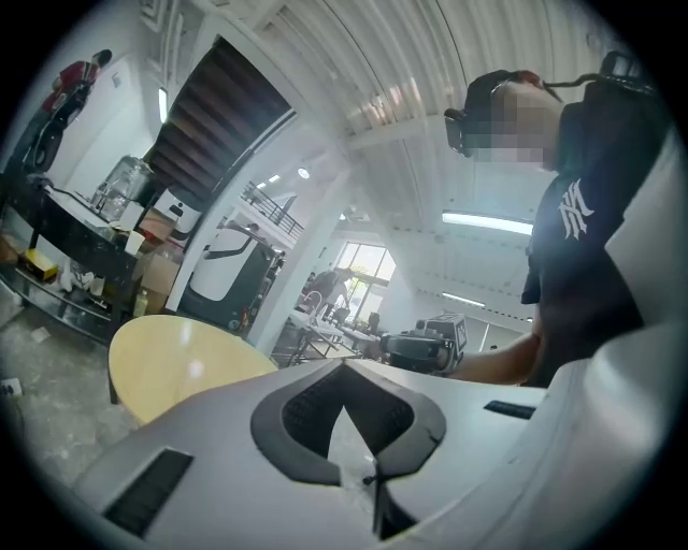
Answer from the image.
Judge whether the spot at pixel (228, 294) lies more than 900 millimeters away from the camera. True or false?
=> True
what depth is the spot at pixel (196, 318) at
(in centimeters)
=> 130.4 centimeters
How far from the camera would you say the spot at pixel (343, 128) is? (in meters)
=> 1.496 meters
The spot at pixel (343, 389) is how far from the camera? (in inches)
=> 3.7 inches
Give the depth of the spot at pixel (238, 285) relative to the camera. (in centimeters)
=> 163.9 centimeters
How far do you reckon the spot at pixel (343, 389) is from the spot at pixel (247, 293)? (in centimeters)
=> 199.9 centimeters
